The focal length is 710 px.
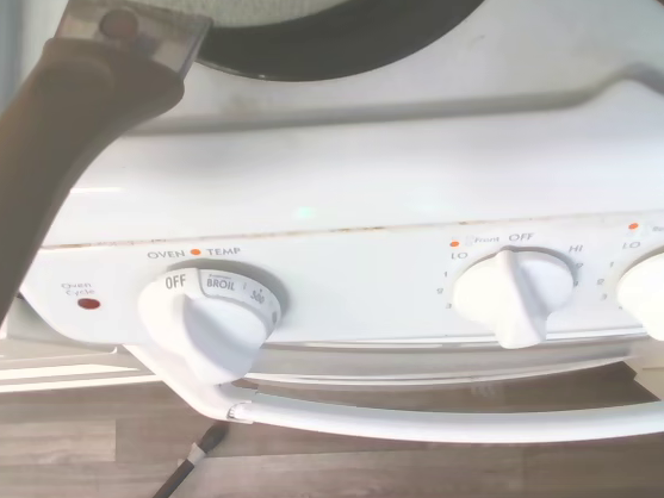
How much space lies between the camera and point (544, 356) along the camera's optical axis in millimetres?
387

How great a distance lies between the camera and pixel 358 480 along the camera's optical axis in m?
1.141

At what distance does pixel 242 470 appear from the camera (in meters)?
1.147

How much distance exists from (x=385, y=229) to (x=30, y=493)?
1091 millimetres

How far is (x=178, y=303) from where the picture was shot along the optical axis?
285 mm

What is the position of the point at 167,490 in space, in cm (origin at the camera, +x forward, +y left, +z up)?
(111.8, 25.8, -37.9)

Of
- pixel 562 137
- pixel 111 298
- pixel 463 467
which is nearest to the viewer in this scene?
pixel 562 137

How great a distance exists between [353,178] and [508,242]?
7.3 cm

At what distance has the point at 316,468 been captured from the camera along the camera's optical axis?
1144 mm

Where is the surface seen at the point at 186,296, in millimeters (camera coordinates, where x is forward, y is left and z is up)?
(286, 58, -19)

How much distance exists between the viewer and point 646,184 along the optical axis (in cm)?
26.8

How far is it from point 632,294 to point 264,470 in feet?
3.056

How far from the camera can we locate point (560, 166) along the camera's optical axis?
0.264 m

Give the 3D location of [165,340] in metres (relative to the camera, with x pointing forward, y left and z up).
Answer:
(0.292, 0.068, -0.037)

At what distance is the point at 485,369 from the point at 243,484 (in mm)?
845

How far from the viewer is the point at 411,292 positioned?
31.8 centimetres

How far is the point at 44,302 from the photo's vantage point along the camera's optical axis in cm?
31.4

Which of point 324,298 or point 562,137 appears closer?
point 562,137

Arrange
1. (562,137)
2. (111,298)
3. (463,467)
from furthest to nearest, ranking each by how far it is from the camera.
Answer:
1. (463,467)
2. (111,298)
3. (562,137)

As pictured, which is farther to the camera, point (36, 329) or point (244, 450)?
point (244, 450)

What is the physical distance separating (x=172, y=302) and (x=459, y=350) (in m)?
0.165

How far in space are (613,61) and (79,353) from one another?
28.0cm

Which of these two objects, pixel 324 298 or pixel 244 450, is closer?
pixel 324 298
